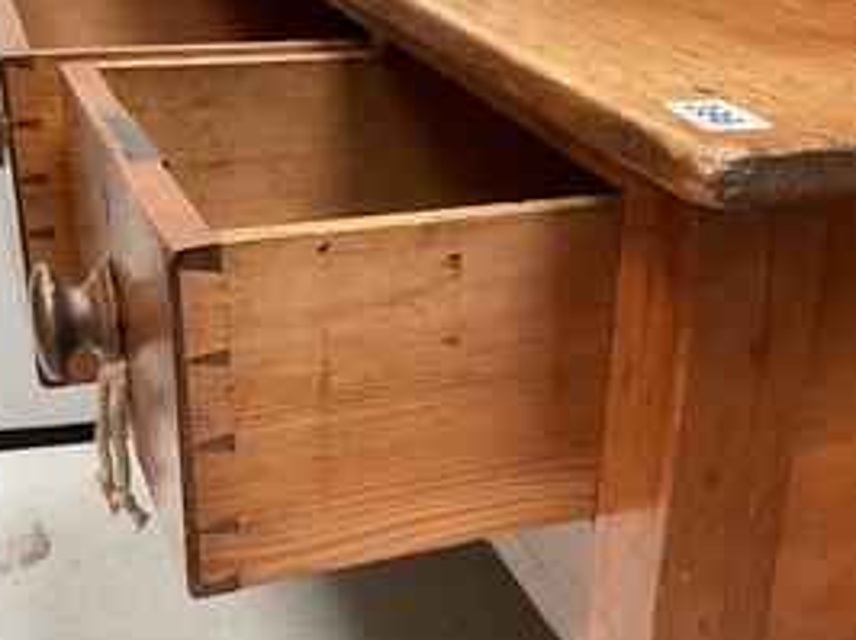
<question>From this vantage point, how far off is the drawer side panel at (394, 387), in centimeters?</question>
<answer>It's 115.7 cm away.</answer>
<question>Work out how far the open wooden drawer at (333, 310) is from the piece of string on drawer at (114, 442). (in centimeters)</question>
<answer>The distance is about 21.7 cm.</answer>
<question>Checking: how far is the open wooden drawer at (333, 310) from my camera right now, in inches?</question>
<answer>Approximately 44.4 in.</answer>
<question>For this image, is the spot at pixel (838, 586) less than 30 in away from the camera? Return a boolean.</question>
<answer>false</answer>
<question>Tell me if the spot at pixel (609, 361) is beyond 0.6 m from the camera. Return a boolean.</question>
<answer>true</answer>
